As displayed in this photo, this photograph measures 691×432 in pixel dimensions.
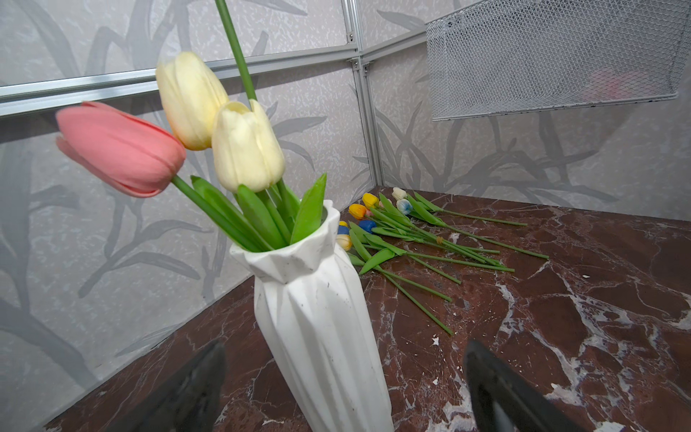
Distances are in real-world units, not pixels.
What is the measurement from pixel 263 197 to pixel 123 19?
48.8 centimetres

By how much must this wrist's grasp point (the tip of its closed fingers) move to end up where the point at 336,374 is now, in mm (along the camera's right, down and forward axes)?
(-5, 53, 74)

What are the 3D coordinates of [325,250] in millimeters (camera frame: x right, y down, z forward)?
(-12, 20, 149)

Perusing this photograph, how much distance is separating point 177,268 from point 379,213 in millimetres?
440

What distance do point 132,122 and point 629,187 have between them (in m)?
0.74

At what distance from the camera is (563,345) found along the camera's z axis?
285mm

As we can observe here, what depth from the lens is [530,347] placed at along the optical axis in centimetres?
29.1

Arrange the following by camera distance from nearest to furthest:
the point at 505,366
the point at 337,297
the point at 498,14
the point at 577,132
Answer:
the point at 505,366 → the point at 337,297 → the point at 498,14 → the point at 577,132

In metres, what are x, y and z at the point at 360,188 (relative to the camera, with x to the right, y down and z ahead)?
(0.056, -0.085, 0.838)

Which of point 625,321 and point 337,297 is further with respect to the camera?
point 625,321

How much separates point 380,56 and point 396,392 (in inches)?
28.08

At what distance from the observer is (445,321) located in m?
0.35

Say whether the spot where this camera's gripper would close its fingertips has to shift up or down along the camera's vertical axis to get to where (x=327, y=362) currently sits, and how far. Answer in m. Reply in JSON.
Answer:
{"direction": "down", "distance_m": 0.041}

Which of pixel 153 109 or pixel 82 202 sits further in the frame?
pixel 153 109

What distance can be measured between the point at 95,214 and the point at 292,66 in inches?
18.05

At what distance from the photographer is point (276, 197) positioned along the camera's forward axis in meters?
0.14

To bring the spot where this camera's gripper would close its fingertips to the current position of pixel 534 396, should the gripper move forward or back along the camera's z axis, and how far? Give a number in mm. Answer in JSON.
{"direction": "back", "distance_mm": 29}

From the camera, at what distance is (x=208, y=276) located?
1.727 feet

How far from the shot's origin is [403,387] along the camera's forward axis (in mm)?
287

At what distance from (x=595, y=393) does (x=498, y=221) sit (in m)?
0.32

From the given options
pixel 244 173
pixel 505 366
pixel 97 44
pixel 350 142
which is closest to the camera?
pixel 505 366

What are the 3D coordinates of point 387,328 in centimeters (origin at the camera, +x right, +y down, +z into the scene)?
(6.4, 15.7, 35.7)

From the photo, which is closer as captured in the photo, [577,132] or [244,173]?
[244,173]

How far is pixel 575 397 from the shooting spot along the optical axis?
24.3 centimetres

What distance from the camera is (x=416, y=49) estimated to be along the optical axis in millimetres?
624

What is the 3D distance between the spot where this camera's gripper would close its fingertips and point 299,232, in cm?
6.6

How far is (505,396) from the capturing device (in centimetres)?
7.0
